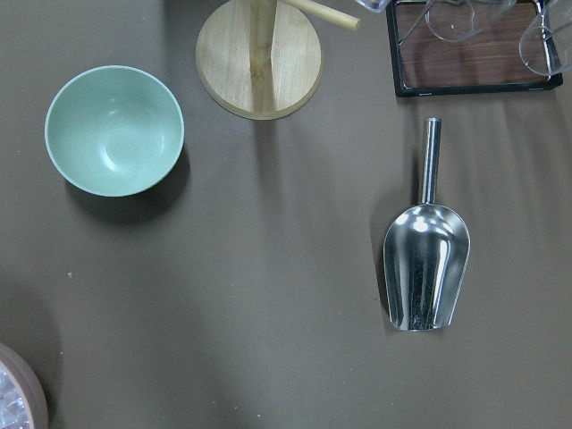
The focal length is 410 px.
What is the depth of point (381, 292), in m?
0.48
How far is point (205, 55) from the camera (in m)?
0.47
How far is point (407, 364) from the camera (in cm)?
47.2
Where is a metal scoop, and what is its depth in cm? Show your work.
Location: (425, 264)
Opposite edges: (395, 218), (469, 237)
Apparent span = √((469 − 395)² + (237 − 218)²) = 76 px
Actual span ≈ 8.4 cm
Distance from the camera = focal length × actual span / apparent span = 410 × 8.4 / 76 = 45.3 cm
